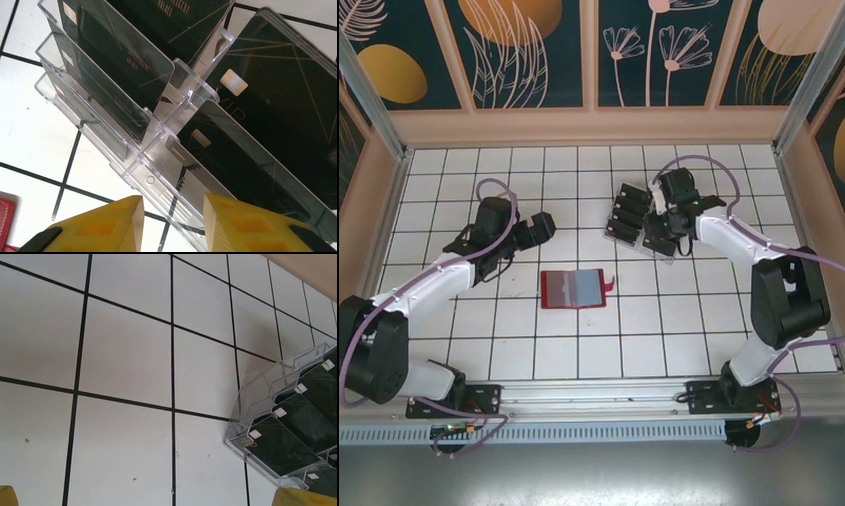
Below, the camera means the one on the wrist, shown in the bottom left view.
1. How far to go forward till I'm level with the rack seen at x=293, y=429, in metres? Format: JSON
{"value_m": 0.165}
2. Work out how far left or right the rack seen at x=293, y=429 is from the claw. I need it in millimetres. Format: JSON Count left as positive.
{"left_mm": -159}
